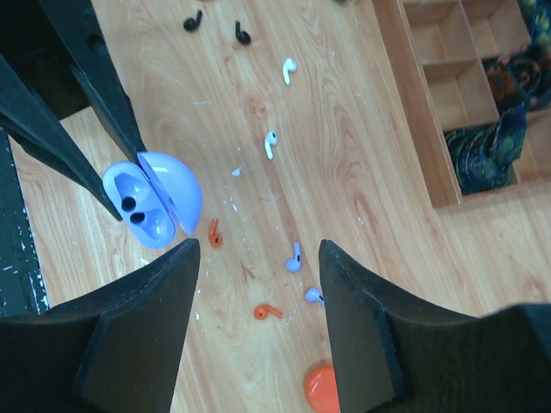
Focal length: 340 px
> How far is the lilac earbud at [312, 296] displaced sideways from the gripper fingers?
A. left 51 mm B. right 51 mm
B
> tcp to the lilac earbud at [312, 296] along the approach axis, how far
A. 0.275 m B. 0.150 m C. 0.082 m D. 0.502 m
C
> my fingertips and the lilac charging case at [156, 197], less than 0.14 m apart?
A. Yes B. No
A
